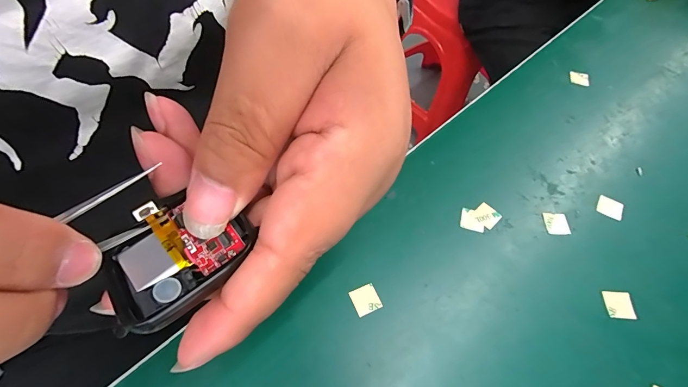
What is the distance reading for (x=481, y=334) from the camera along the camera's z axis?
0.643ft

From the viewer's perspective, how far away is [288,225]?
0.092 m

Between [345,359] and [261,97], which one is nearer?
[261,97]

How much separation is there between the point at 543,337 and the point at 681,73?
0.956 feet

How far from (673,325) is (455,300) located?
0.127m

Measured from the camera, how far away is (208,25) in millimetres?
163

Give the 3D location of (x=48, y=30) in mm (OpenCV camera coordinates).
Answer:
(-110, -61, 127)

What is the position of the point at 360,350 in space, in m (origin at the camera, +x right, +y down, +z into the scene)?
(0.009, 0.086, 0.189)

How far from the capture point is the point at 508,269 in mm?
214

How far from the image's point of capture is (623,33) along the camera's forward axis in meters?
0.337

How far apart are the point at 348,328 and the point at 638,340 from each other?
0.166 m

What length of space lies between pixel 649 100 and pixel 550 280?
205mm

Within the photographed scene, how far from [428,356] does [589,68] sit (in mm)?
293

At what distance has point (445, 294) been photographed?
0.206 m

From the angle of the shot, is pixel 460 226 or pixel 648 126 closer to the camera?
pixel 460 226

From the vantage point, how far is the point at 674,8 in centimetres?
36.7

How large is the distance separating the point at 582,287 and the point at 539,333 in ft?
0.140

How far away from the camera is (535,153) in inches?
10.18

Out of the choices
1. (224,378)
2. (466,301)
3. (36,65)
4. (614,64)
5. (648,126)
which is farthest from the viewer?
(614,64)

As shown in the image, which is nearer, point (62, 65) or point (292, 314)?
point (62, 65)

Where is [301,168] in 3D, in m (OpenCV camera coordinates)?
(-0.012, -0.007, 0.096)

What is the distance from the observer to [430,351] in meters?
0.190

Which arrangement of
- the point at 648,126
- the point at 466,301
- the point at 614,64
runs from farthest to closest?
the point at 614,64 > the point at 648,126 > the point at 466,301
